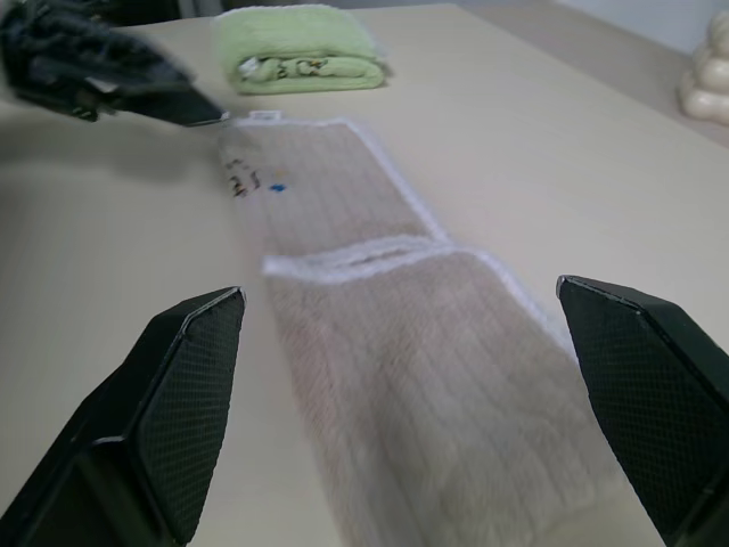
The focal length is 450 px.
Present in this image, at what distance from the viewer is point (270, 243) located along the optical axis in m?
0.27

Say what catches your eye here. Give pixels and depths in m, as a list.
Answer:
- towel [422, 377]: 0.205 m

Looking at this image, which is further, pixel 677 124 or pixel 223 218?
pixel 677 124

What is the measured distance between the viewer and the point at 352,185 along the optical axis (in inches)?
12.50

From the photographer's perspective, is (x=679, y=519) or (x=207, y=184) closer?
(x=679, y=519)

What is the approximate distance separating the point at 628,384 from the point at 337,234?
212 mm

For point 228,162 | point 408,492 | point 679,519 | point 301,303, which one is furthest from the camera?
point 228,162

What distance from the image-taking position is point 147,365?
65mm

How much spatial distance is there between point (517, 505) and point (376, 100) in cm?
38.0

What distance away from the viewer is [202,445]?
7.3cm

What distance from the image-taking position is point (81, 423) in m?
0.06

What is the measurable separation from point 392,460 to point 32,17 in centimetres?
30.5

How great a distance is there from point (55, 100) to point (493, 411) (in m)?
0.29

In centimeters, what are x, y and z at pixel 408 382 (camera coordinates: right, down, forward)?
(2.2, 4.9, 20.2)

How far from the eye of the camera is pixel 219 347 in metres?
0.09

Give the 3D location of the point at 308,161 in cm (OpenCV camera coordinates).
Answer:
(-3.8, -8.5, 34.1)

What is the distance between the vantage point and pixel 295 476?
173 mm

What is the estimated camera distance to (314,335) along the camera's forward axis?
220 millimetres
